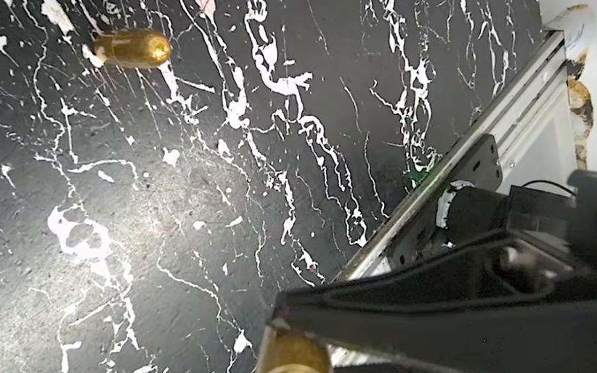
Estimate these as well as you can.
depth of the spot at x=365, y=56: 41.5 centimeters
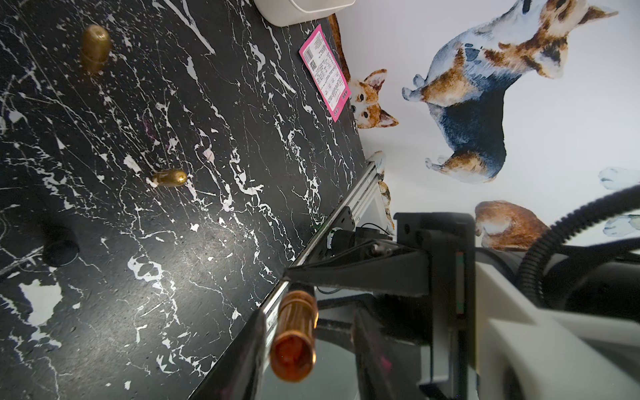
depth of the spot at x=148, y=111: 27.1 centimeters
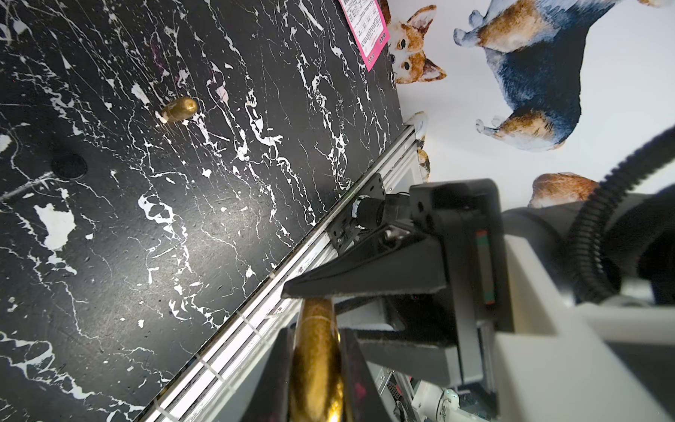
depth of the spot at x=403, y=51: 60.4 centimeters
